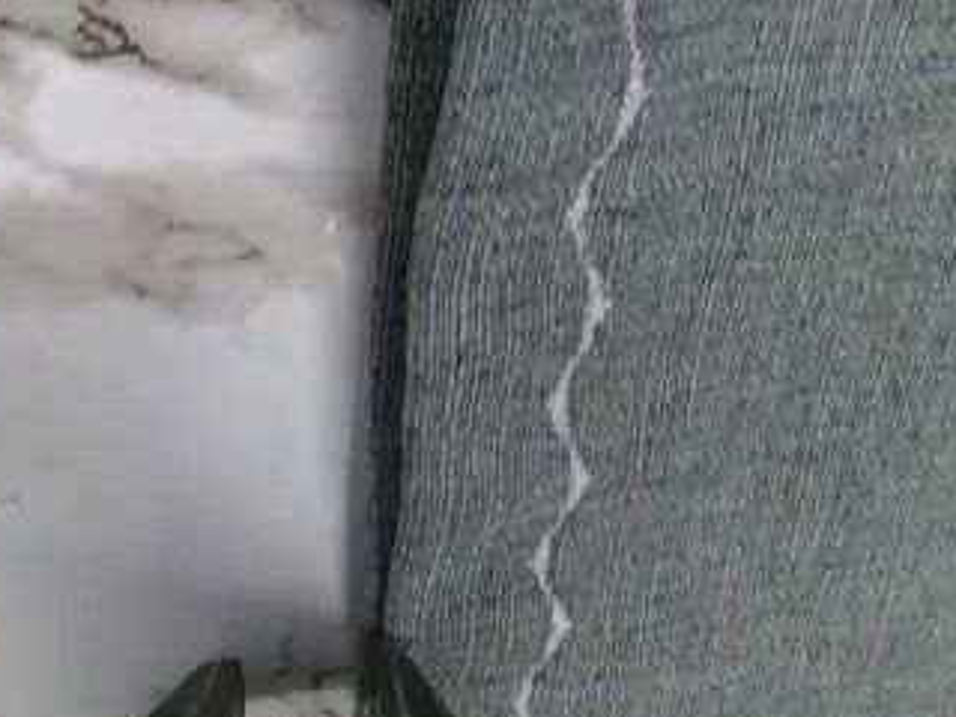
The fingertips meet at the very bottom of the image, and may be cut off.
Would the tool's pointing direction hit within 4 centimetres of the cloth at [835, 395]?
No.
